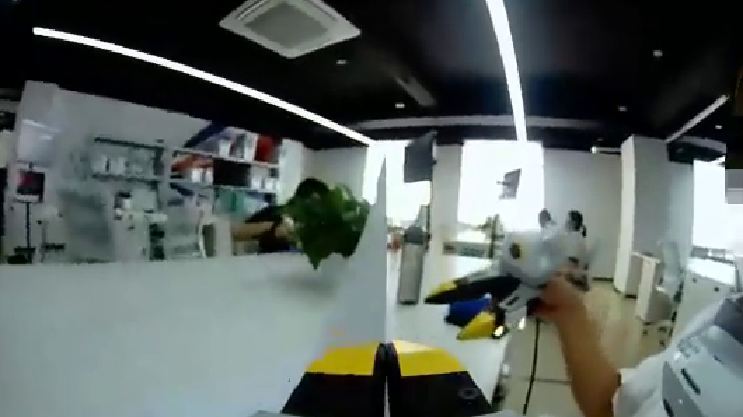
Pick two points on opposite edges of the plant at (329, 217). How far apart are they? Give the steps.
True span ≈ 19.8 cm
Edge pixels: (322, 195), (342, 255)
Span in the image = sqrt((342 - 322)^2 + (255 - 195)^2) = 63 px
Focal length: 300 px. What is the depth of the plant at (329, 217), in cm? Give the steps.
Depth = focal length * true span / span in the image = 300 * 19.8 / 63 = 94.3 cm
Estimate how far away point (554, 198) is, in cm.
484.2
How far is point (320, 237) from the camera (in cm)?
89.3
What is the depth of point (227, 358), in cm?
42.4
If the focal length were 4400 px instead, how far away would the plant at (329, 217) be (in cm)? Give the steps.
Depth = focal length * true span / span in the image = 4400 * 19.8 / 63 = 1382.9 cm
